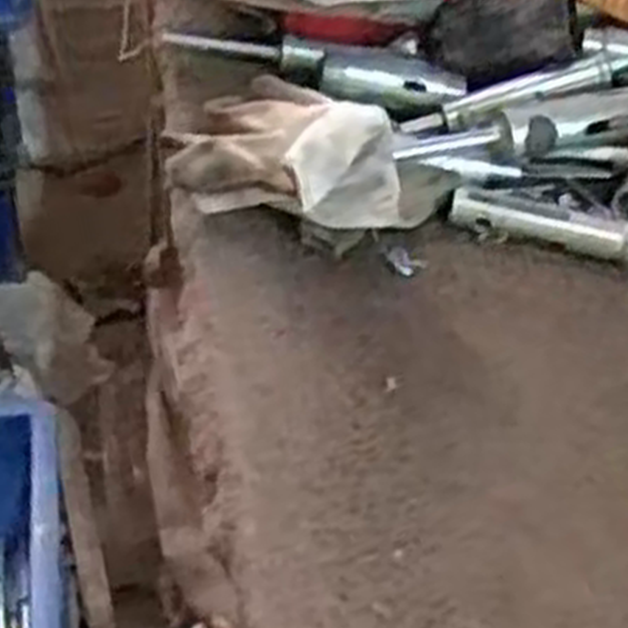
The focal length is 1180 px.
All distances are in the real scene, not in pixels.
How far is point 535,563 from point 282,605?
0.090 m

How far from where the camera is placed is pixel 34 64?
1.327m

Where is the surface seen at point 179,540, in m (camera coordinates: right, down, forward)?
(-0.105, 0.176, 0.929)

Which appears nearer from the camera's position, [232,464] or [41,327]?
[232,464]

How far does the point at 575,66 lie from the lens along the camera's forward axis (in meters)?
0.542

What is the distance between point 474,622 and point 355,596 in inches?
1.52

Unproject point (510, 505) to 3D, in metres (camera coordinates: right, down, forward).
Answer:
(0.069, 0.067, 0.417)

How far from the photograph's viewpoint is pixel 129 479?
0.995 m

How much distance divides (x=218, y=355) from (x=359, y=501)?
0.278ft

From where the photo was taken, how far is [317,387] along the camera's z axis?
1.437 feet

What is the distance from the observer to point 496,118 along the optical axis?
509 mm

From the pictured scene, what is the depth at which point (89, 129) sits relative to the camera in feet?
4.676

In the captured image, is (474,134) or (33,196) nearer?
(474,134)

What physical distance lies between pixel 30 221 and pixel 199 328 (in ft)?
3.466

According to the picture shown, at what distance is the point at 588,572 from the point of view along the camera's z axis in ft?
1.309

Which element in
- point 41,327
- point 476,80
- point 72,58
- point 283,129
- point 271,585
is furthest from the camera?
point 72,58

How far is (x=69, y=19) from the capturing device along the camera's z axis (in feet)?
4.355

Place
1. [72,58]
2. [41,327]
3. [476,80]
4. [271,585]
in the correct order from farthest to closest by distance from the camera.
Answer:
[72,58] > [41,327] > [476,80] > [271,585]

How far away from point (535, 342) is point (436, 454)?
79 mm

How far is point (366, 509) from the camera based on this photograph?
0.401 meters

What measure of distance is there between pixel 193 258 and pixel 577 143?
181mm

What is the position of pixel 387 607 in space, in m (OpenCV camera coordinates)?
(0.023, 0.091, 0.372)
